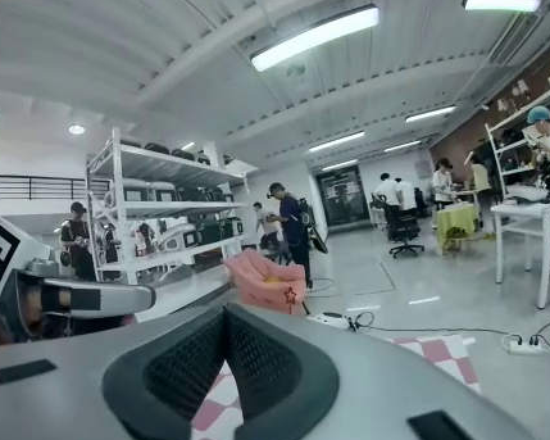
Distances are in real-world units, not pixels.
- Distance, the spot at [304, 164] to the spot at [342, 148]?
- approximately 1.27 metres
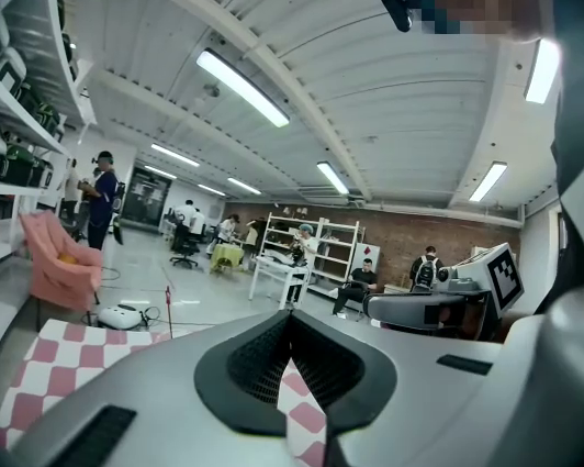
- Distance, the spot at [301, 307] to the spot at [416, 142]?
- approximately 3.38 metres
